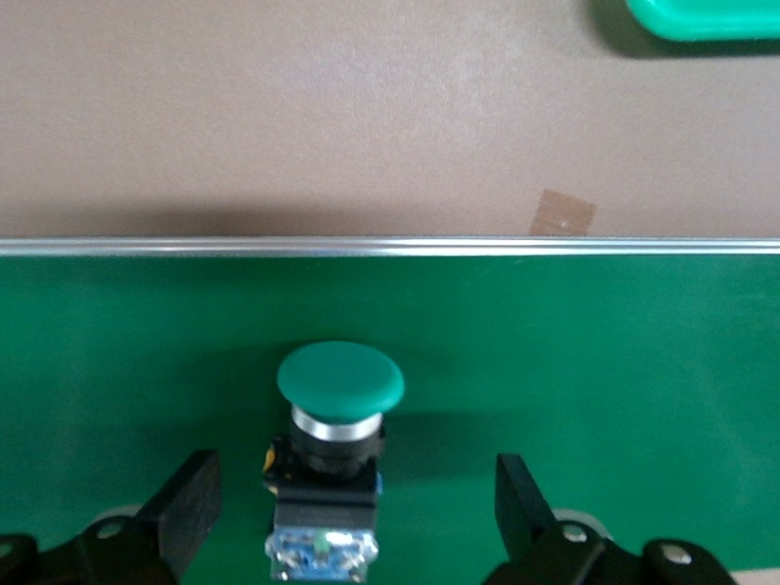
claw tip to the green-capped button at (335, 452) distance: 3 cm
